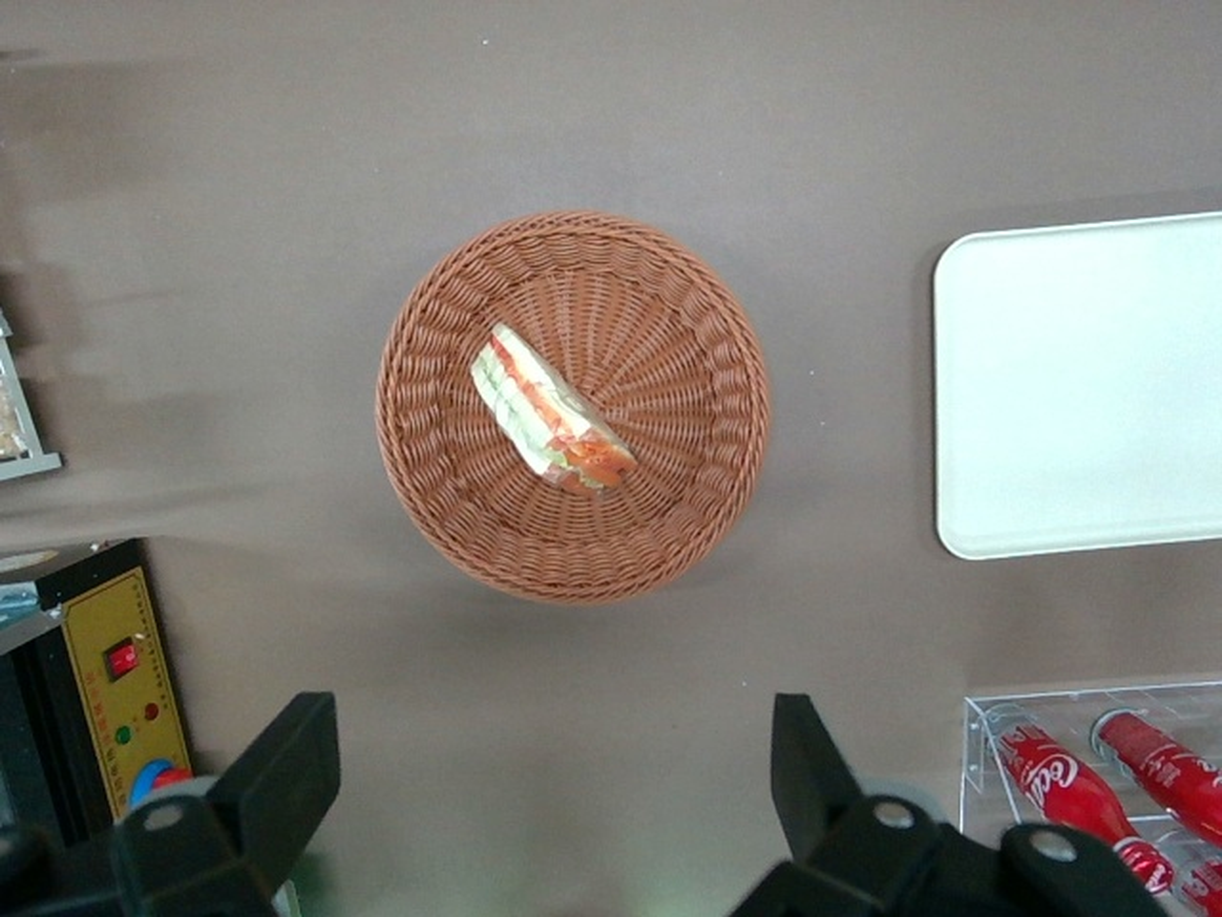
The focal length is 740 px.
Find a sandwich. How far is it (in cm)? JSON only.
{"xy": [552, 405], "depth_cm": 49.7}
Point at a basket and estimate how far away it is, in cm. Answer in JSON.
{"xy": [434, 486], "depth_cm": 58.5}
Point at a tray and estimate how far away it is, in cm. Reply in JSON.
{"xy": [1089, 383], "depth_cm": 60.0}
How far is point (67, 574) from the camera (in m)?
0.539
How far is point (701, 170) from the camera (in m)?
0.573
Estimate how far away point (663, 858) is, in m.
0.679
